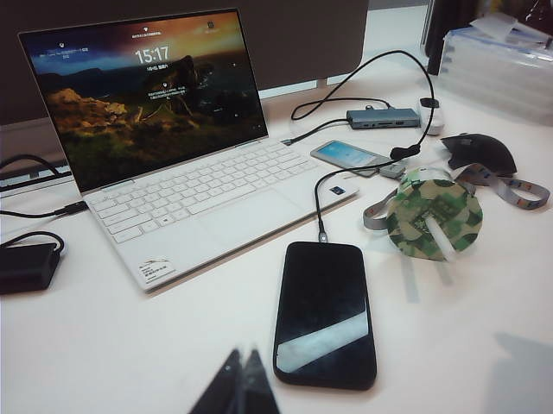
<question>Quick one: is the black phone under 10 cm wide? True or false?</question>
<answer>true</answer>
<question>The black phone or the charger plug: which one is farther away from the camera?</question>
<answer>The charger plug, by depth.</answer>
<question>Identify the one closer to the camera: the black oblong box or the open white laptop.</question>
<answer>The black oblong box is closer to the camera.</answer>
